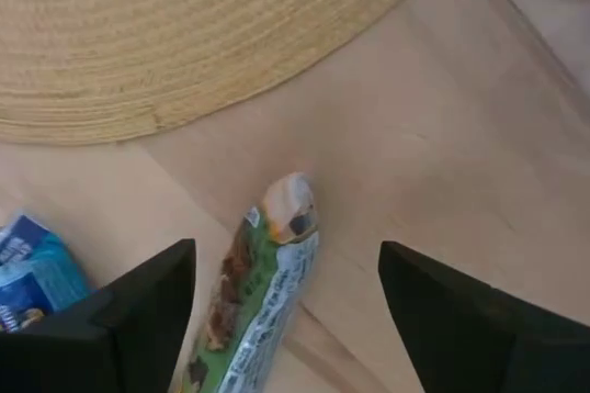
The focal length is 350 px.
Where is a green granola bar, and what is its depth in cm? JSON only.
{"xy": [261, 291], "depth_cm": 10.8}
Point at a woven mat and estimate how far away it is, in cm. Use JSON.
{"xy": [129, 66], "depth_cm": 12.9}
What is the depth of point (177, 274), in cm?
8.0
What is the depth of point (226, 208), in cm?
13.5
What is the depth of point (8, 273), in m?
0.127
